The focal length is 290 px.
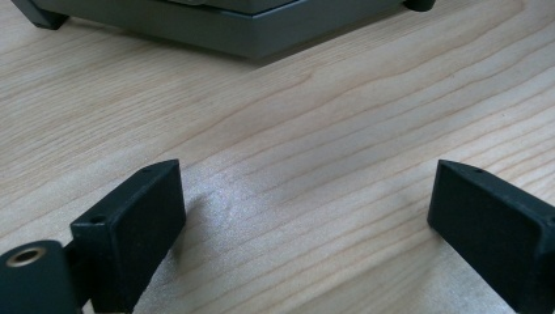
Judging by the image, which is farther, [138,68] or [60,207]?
[138,68]

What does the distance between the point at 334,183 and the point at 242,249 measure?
0.102 feet

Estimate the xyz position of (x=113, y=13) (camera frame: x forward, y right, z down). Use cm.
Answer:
(9.8, -5.7, -5.0)

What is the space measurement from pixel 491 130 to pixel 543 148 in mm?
15

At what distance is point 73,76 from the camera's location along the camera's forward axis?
4.01 inches

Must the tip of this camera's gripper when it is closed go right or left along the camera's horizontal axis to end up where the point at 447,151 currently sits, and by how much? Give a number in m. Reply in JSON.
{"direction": "right", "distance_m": 0.043}

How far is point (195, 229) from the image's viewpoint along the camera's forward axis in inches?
2.97

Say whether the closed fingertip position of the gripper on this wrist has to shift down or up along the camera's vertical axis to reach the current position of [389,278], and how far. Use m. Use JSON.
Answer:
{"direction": "down", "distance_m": 0.022}

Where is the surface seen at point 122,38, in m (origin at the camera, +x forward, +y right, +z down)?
(0.112, -0.061, -0.047)

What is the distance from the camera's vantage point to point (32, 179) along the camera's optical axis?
0.082 metres

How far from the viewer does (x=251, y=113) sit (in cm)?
9.4

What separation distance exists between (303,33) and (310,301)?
8.2 centimetres

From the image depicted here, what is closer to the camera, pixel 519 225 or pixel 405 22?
pixel 519 225

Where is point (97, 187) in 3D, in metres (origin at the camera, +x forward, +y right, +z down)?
(0.081, -0.052, 0.009)

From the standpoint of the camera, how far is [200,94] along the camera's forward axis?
0.098 meters

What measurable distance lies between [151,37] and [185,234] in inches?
3.21

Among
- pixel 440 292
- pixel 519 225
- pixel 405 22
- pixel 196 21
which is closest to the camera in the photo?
pixel 519 225

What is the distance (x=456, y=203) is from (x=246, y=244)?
50mm

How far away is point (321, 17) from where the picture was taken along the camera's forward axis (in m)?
0.095

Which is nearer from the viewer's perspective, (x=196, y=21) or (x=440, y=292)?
(x=440, y=292)

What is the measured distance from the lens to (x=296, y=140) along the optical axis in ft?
0.291

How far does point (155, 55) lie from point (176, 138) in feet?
0.130

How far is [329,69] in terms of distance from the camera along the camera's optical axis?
0.339 feet

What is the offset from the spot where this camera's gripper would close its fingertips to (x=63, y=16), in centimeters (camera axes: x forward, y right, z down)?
(0.1, -9.7, -6.5)

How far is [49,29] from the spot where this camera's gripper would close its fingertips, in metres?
0.118

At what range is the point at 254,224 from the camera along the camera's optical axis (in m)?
0.076

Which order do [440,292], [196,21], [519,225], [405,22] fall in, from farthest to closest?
1. [405,22]
2. [196,21]
3. [440,292]
4. [519,225]
